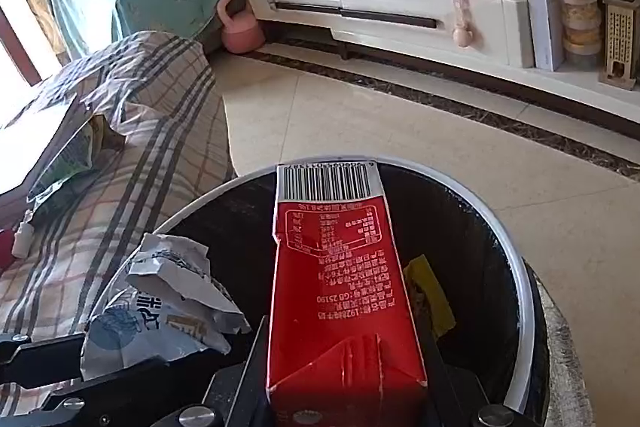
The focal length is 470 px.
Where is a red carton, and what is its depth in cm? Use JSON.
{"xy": [345, 357], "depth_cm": 8.6}
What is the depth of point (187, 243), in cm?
18.3
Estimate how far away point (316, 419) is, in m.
0.09
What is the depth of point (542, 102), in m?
1.00
